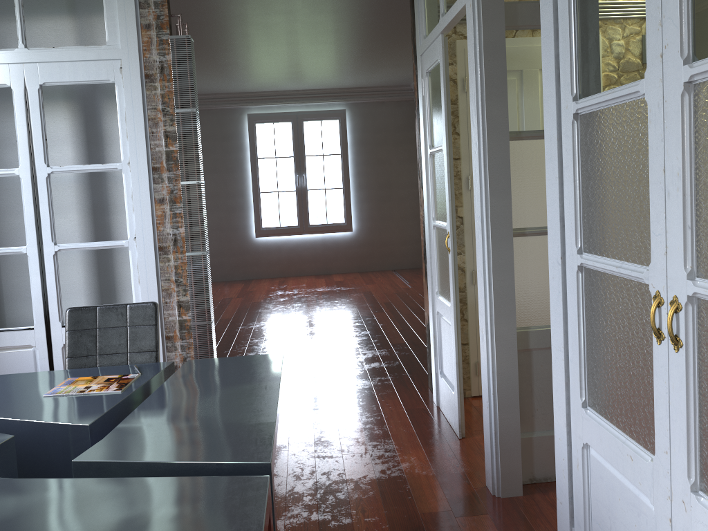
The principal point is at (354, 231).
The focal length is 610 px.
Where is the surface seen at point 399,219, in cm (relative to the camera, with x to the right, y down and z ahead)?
(77, -20, 1019)

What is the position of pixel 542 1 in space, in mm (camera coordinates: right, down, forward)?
(573, -698, 1861)

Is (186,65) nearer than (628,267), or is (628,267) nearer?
(628,267)

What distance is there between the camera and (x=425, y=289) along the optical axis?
4133 mm

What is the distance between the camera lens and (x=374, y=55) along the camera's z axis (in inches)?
295

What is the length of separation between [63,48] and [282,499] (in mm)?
2616

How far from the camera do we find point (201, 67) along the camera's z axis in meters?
7.62

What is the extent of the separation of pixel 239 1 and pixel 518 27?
10.1ft

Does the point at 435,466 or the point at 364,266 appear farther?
the point at 364,266

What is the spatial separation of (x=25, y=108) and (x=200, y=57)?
3.98m

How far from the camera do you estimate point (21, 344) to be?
3.42 meters

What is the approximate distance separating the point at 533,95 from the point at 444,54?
2.19 feet

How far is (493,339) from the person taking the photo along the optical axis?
267 cm

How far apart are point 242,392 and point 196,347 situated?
125cm

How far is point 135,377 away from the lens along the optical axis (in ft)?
8.40

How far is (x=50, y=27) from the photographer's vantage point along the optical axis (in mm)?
3655

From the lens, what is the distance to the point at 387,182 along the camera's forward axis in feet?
33.2

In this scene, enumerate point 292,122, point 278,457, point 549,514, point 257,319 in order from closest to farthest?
1. point 549,514
2. point 278,457
3. point 257,319
4. point 292,122

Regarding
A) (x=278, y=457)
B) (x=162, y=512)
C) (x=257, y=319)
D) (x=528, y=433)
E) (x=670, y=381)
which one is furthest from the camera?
(x=257, y=319)

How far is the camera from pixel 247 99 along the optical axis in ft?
32.0

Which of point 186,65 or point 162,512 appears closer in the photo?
point 162,512

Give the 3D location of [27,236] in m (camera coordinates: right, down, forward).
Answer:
(-1.81, 0.03, 3.39)

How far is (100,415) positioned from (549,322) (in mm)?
1908
